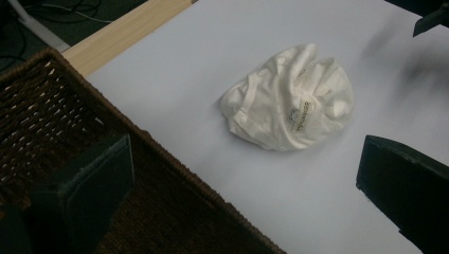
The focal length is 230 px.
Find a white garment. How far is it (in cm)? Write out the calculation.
Location: (289, 106)
Edges: (238, 135), (343, 70)
Size in the image = sqrt((343 - 238)^2 + (135 - 70)^2) = 123 px
Real size: about 14.2 cm
Distance from the camera = focal length * real size / size in the image = 230 * 14.2 / 123 = 26.6 cm
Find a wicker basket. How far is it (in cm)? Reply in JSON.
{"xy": [175, 218], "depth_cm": 26.2}
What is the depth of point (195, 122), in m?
0.33
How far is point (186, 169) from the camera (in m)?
0.17
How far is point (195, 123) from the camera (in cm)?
33.0
